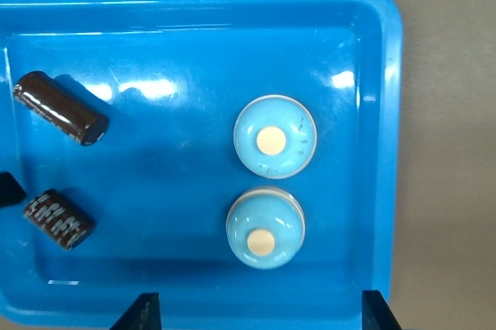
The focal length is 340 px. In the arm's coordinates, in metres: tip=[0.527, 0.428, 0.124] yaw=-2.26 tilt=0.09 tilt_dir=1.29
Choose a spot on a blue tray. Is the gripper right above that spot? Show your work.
Blue tray: at (173, 56)
Where the gripper would land: (277, 236)
Gap right in the image ≈ -0.084 m
Gap up in the image ≈ 0.135 m
Image right, in the arm's axes = (cos(yaw), sin(yaw)) = (cos(-2.26), sin(-2.26)) = (-0.636, -0.772)
Image up, in the arm's axes = (-sin(yaw), cos(yaw)) = (0.772, -0.636)
Move = gap right × image right + gap up × image up = -0.084 × (-0.636, -0.772) + 0.135 × (0.772, -0.636) = (0.158, -0.021) m
Target = tip + move = (0.527, 0.428) + (0.158, -0.021) = (0.685, 0.407) m
Length of the move = √(0.158² + (-0.021)²) = 0.159 m
Lined up (within 0.02 m)? 0.159 ≥ 0.02, so no
